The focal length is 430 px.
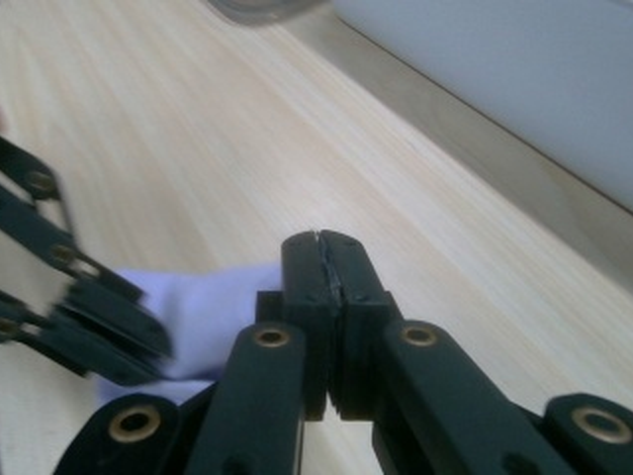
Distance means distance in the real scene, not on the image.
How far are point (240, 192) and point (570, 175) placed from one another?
153 mm

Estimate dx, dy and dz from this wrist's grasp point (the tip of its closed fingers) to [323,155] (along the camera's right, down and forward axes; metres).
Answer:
(0.004, -0.049, 0.110)

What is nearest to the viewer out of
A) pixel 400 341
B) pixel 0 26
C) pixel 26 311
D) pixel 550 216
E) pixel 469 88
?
pixel 400 341

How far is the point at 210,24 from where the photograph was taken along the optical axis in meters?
0.30

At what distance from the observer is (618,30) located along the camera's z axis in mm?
144

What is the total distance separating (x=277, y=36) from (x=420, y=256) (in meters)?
0.18

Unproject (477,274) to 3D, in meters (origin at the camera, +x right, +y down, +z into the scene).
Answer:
(0.065, 0.015, 0.180)

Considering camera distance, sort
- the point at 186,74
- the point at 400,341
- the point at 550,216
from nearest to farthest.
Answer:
1. the point at 400,341
2. the point at 550,216
3. the point at 186,74

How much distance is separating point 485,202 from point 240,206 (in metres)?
0.11

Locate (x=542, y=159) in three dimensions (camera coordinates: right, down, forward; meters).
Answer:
(0.105, -0.036, 0.209)

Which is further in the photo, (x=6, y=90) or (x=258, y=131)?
(x=6, y=90)

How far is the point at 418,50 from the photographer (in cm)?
23.5

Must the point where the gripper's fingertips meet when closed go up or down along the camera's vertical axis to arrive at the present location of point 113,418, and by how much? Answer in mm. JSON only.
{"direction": "down", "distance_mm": 17}

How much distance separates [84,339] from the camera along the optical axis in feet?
0.41

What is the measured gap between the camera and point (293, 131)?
0.23 metres

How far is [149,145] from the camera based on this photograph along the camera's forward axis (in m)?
0.24

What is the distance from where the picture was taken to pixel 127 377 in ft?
0.44

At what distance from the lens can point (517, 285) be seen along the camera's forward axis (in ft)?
0.58

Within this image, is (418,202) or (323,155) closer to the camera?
(418,202)

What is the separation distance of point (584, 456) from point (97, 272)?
130 millimetres

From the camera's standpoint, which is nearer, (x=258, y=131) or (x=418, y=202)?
(x=418, y=202)

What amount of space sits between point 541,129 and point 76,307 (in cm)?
19.8

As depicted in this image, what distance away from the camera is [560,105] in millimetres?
180

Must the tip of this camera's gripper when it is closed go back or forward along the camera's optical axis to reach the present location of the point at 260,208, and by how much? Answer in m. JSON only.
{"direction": "forward", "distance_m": 0.094}

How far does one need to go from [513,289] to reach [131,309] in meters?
0.14

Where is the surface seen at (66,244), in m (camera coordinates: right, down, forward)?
(-0.075, 0.002, 0.123)

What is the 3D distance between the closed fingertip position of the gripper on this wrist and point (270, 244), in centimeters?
8.6
